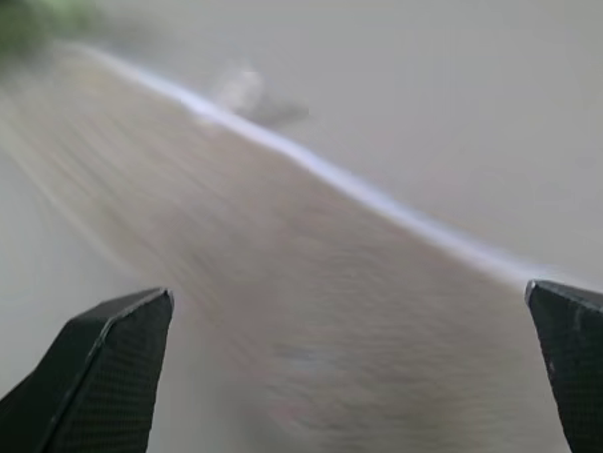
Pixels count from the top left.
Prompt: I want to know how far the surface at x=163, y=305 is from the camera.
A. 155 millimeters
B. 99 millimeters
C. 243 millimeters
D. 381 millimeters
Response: B

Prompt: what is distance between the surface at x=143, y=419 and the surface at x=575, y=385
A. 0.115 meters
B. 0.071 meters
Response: B

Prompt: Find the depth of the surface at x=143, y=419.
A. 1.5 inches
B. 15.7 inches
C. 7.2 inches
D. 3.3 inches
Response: D

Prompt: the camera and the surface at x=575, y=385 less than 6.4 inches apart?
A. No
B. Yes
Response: B

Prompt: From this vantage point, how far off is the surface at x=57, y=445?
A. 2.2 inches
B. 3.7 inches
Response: A

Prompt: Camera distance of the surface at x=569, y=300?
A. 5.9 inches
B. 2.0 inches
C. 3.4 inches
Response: C

